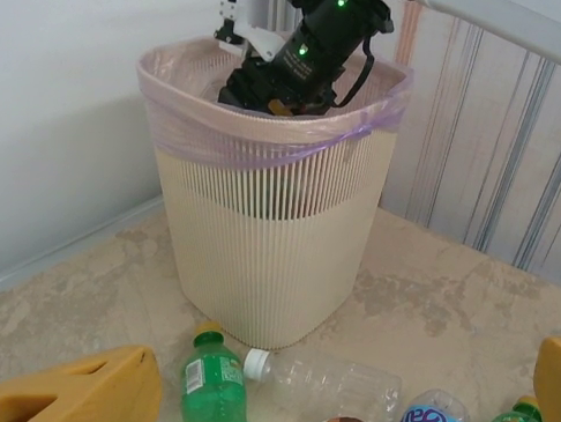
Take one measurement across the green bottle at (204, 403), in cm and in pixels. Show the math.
Real span ≈ 6.0 cm
Edge pixels: (180, 405), (246, 402)
Span in pixels = sqrt((246 - 180)^2 + (405 - 402)^2) = 66 px
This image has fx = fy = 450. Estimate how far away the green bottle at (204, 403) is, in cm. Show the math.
Distance from the camera = focal length * real span / span in pixels = 450 * 6.0 / 66 = 40.9 cm
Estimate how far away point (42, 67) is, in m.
0.59
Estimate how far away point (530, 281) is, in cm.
70.2
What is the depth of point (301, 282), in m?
0.48
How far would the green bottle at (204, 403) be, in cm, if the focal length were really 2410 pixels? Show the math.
Distance from the camera = focal length * real span / span in pixels = 2410 * 6.0 / 66 = 219.1 cm
